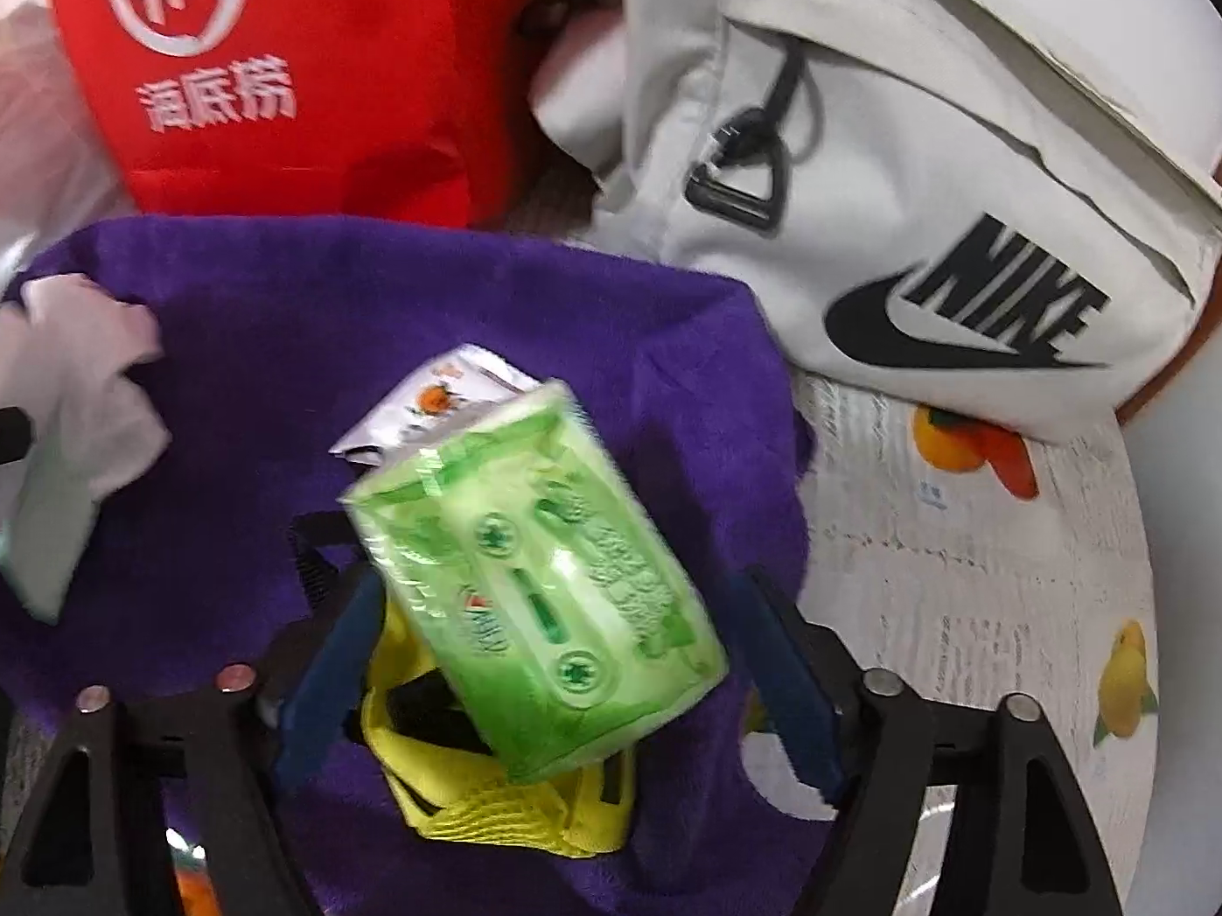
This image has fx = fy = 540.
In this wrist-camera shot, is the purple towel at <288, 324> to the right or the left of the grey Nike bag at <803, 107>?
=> Left
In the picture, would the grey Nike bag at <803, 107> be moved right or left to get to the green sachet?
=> Left
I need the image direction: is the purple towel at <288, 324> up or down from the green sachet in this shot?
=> Up
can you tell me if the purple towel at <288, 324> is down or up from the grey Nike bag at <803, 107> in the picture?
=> Down
